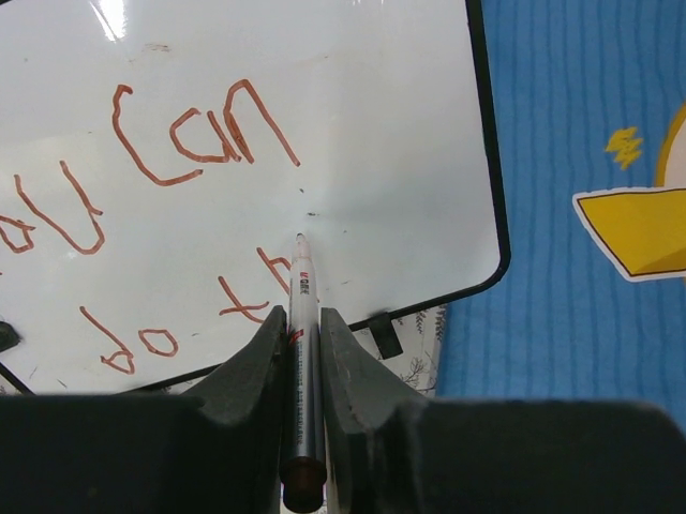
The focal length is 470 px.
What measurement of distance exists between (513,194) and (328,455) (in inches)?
9.77

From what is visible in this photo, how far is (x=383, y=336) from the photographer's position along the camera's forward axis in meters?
0.26

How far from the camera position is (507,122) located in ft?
1.04

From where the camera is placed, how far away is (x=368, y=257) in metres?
0.24

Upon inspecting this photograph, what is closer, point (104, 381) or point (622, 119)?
point (104, 381)

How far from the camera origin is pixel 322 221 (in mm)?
225

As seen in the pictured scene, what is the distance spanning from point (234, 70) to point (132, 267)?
11.2 cm

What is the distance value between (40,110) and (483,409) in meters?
0.21

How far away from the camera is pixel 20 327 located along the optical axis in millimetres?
244

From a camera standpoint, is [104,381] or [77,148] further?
[104,381]

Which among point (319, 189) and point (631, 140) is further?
point (631, 140)

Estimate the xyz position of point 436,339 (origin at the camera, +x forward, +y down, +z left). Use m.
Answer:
(0.288, 0.051, -0.057)

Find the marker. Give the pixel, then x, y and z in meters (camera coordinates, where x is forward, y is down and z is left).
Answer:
(301,369), at (0.112, 0.027, 0.010)

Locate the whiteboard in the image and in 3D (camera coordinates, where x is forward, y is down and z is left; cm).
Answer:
(364, 118), at (20.1, -6.0, -0.9)

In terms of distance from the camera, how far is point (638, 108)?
313mm

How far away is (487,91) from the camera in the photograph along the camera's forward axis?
20.4cm

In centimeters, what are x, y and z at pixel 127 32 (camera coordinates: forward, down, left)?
(17.2, -8.6, 8.3)

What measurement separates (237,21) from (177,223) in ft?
0.31

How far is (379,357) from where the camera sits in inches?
10.97
